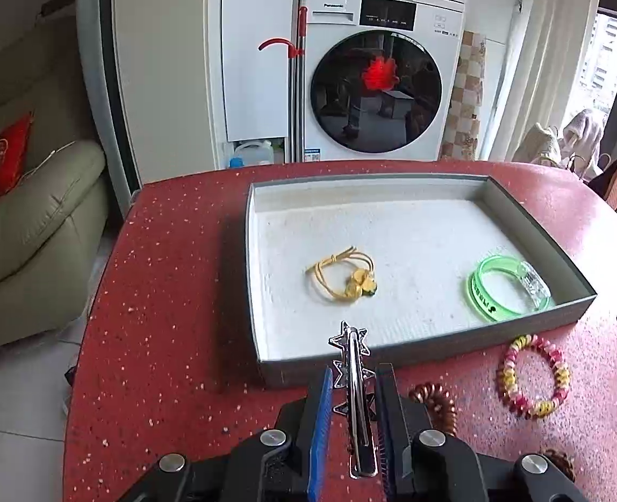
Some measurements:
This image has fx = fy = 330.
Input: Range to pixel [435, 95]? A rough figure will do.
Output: Approximately 112 centimetres.
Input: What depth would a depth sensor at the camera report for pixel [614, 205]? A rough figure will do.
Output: Estimated at 63 centimetres.
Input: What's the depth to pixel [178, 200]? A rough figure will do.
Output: Somewhere near 40 centimetres.
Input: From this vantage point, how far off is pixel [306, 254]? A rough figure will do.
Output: It's about 30 centimetres away.
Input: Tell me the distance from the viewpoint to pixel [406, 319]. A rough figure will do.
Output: Roughly 24 centimetres.
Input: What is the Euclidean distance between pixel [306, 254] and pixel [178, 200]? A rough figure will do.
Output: Looks like 20 centimetres.
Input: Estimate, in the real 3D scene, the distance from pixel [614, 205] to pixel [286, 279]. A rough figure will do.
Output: It's about 94 centimetres.
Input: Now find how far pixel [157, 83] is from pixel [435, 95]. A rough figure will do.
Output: Roughly 97 centimetres.
